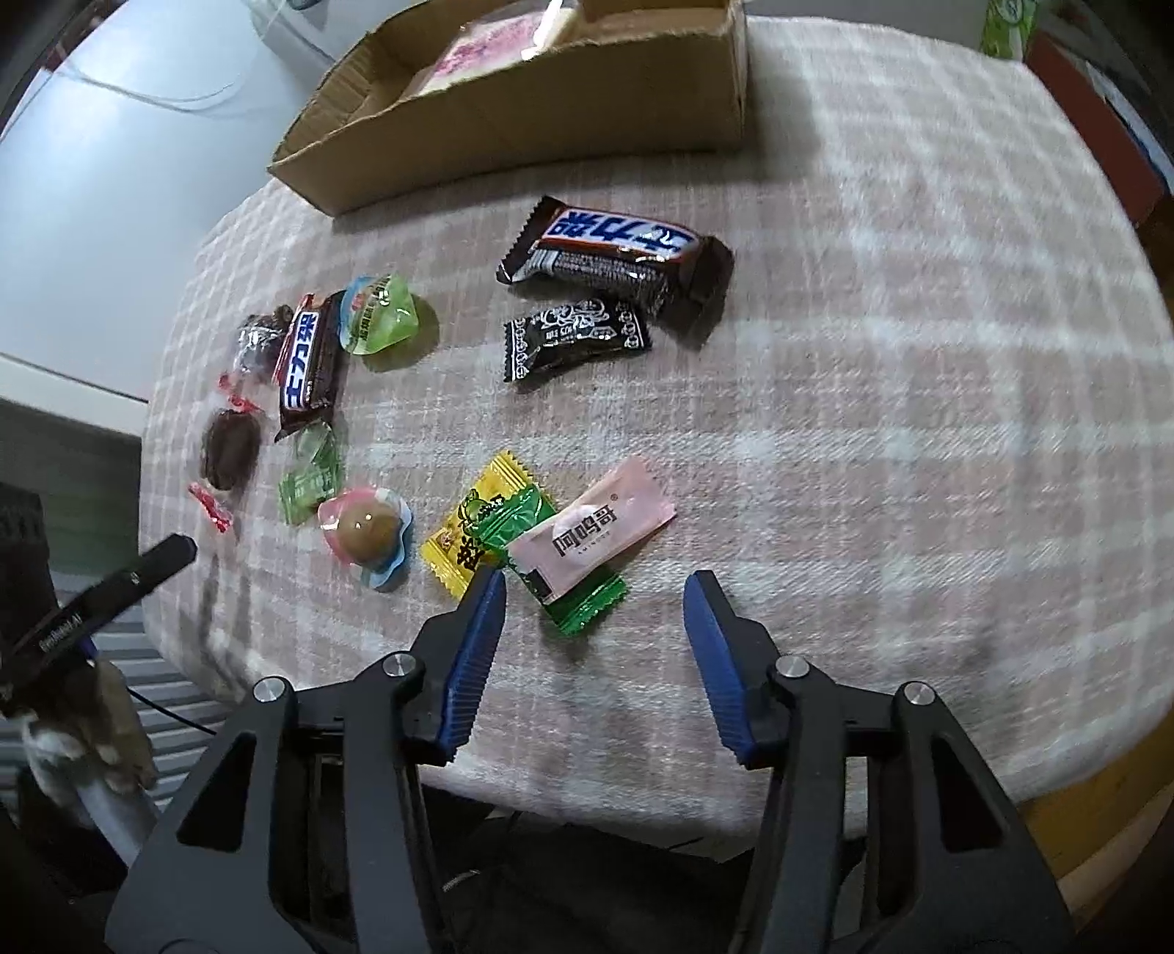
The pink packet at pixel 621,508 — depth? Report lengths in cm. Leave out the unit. 13.5
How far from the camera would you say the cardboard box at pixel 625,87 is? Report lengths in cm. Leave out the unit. 12.3
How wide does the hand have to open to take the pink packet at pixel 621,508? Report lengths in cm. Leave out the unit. 2.0
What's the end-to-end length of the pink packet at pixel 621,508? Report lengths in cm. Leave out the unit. 4.8
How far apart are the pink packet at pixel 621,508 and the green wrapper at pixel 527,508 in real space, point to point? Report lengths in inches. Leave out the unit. 1.2
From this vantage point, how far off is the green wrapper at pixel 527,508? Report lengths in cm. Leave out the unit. 14.2
